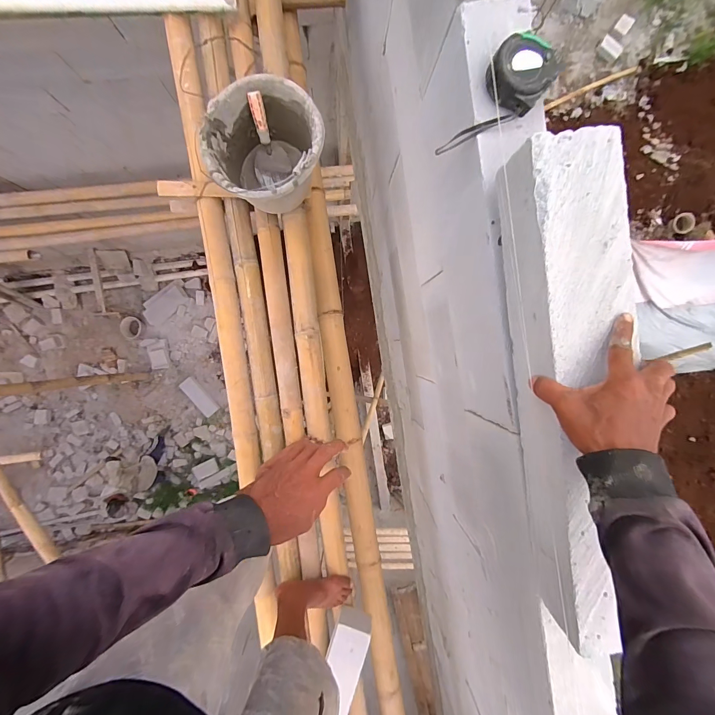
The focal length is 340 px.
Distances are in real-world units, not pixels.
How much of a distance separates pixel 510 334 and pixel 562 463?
0.554ft

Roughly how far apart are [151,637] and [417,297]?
0.807 metres

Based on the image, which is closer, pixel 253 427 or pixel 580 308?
pixel 580 308

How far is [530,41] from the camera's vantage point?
0.423m

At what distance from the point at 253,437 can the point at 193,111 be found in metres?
0.915

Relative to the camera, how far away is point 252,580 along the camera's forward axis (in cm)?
52.0

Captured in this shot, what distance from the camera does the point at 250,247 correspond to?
0.976 metres

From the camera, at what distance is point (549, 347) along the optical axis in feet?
1.235

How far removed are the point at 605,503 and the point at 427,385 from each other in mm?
641

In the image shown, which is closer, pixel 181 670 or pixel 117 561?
pixel 117 561

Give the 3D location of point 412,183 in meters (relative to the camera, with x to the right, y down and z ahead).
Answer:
(0.126, -0.401, 0.785)

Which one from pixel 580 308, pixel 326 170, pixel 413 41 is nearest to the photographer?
pixel 580 308

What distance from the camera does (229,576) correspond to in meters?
0.462

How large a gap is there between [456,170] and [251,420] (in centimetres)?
79.9

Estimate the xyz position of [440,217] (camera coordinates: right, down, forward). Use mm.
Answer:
(155, -262, 639)

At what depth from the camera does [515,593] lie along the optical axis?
573 millimetres

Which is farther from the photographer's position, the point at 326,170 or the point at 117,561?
the point at 326,170

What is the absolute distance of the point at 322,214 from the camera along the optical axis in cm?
105.6

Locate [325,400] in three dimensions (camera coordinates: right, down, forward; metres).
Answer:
(-0.097, 0.129, 1.028)

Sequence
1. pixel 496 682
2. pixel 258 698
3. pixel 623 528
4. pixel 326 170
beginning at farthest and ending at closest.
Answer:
pixel 326 170
pixel 496 682
pixel 258 698
pixel 623 528

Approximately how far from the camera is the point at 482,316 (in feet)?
1.743

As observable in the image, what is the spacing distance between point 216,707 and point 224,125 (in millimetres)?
1052

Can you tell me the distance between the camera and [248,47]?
926 mm
